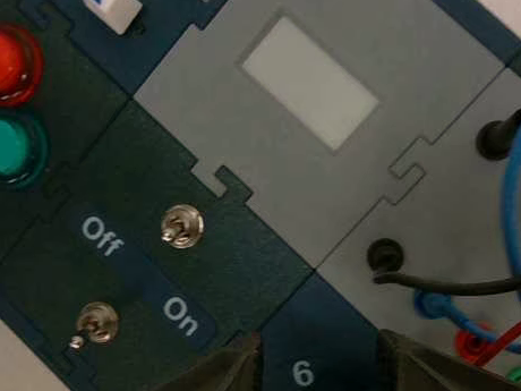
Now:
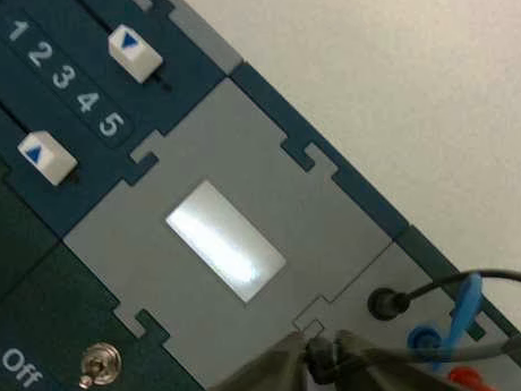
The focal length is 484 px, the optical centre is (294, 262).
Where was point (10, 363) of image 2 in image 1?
[90, 231]
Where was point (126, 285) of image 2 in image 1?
[203, 140]
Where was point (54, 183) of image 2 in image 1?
[119, 31]
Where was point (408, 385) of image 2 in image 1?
on the gripper
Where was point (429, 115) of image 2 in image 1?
out of view
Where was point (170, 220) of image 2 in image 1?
[247, 64]
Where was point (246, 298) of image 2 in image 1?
[335, 146]
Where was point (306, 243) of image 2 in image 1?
[401, 77]
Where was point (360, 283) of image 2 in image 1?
[467, 119]
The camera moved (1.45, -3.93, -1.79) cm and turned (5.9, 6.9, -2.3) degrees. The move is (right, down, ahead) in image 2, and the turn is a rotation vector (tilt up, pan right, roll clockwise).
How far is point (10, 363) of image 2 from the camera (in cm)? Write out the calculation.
Match in image 1: (90, 231)
Lens distortion: small
Without the rotation = (90, 231) rotated by (-5.9, -6.9, 2.3) degrees = (18, 271)
Shift in y = 271 - 363 = -92 px
Pixels from centre = 271 - 262 = 9 px
Depth = (focal length * move down - pixels from centre * move ahead) / shift = (484 * (-3.93) - 9 * (-1.79)) / (-92) = (-1902.12 - (-16.11)) / (-92) = -1886.01 / (-92) = 20.5 cm
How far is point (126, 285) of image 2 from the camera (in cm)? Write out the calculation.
Match in image 1: (203, 140)
Lens distortion: small
Without the rotation = (203, 140) rotated by (-5.9, -6.9, 2.3) degrees = (148, 184)
Shift in y = 184 - 285 = -101 px
Pixels from centre = 184 - 262 = -78 px
Depth = (focal length * move down - pixels from centre * move ahead) / shift = (484 * (-3.93) - (-78) * (-1.79)) / (-101) = (-1902.12 - 139.62) / (-101) = -2041.74 / (-101) = 20.2 cm
